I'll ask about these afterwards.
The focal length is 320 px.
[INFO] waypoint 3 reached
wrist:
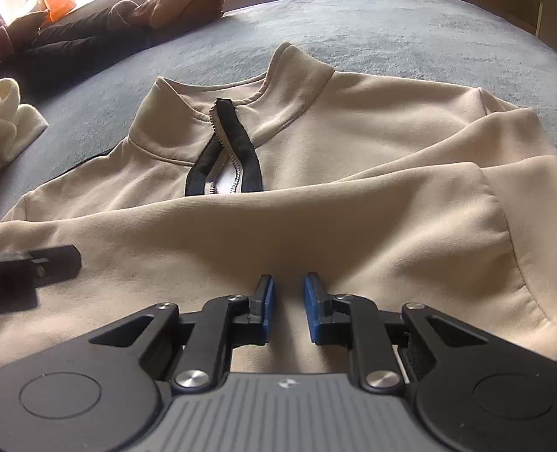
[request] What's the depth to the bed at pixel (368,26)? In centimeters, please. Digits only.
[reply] 37.7
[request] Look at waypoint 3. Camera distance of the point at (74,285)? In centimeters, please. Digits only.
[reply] 16.7
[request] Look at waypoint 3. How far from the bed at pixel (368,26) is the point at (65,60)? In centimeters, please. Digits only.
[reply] 59.2
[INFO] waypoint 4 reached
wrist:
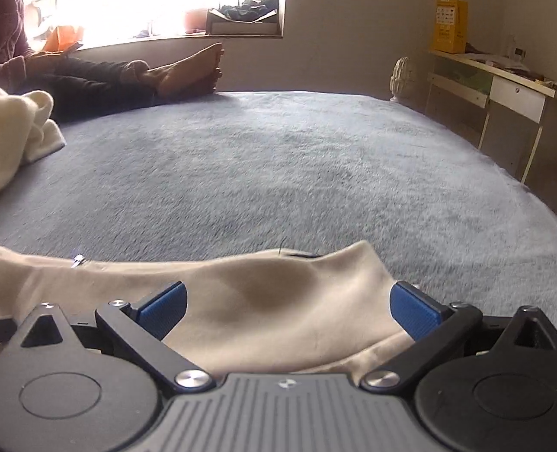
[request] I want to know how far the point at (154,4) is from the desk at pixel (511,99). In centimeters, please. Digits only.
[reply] 212.1
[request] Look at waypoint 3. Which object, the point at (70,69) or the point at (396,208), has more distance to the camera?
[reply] point at (70,69)
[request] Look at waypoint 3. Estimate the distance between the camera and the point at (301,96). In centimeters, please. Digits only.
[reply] 23.3
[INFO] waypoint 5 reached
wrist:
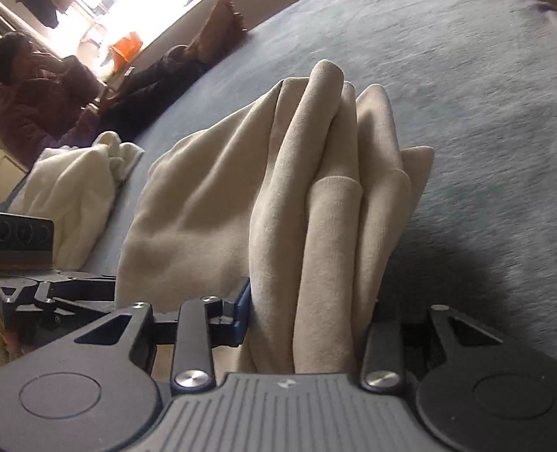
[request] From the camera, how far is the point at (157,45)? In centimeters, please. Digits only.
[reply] 146.1
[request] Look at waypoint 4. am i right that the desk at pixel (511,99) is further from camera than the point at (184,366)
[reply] Yep.
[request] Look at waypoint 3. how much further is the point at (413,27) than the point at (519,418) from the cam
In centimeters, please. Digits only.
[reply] 32.8
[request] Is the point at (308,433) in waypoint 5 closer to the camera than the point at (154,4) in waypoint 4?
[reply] Yep.
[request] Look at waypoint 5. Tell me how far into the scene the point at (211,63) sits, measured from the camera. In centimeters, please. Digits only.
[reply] 85.3
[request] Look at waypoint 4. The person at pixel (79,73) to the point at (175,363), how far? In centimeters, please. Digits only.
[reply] 93.2
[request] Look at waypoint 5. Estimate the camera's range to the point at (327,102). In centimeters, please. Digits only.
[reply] 11.8
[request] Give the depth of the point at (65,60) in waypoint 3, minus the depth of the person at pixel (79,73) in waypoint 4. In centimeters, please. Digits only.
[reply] -18.9
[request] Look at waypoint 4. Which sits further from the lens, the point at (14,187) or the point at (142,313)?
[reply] point at (14,187)
